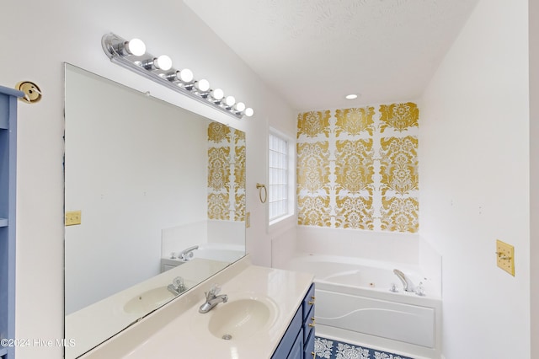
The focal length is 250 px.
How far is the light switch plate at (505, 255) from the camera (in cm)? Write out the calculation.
Edges: (497, 239), (514, 275)
Real size: about 17.8 cm
Size in pixels = sqrt((514 - 497)^2 + (275 - 239)^2) = 40 px
Depth = focal length * real size / size in pixels = 250 * 17.8 / 40 = 111.2 cm
